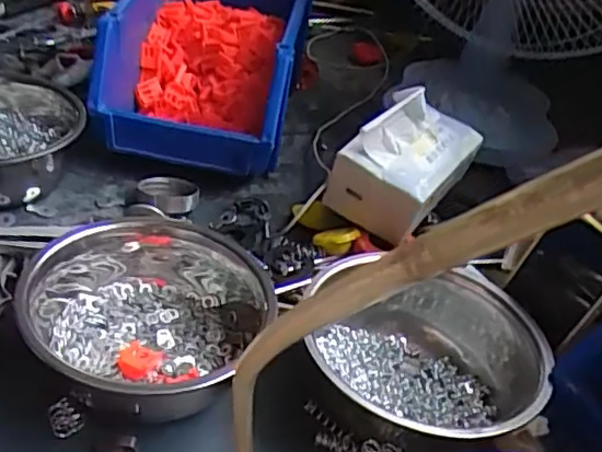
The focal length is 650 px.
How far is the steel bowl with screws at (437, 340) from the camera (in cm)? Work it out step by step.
Endpoints: (352, 401), (529, 315)
Real size ≈ 15.0 cm
Size in the image = √((529 − 352)² + (401 − 315)²) = 197 px
Depth = focal length × real size ÷ size in the image = 650 × 15.0 ÷ 197 = 49.5 cm
